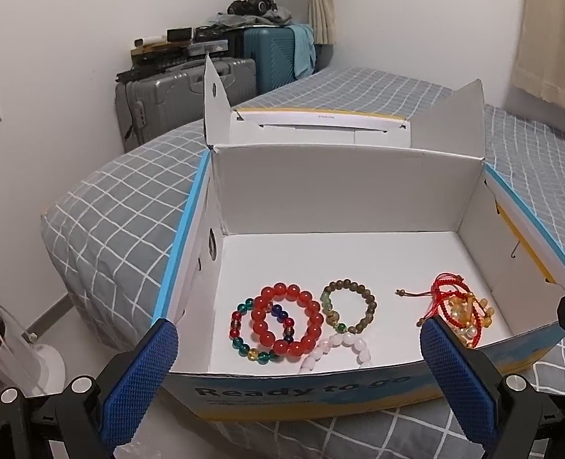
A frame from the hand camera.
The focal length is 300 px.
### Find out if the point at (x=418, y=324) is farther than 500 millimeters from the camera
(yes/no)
No.

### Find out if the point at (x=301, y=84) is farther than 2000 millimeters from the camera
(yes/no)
No.

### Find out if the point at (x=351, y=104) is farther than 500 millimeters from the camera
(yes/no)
Yes.

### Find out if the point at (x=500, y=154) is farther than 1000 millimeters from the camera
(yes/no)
No.

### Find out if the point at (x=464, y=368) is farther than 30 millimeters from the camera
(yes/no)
Yes.

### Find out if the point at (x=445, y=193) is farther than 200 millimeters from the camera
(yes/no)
Yes.

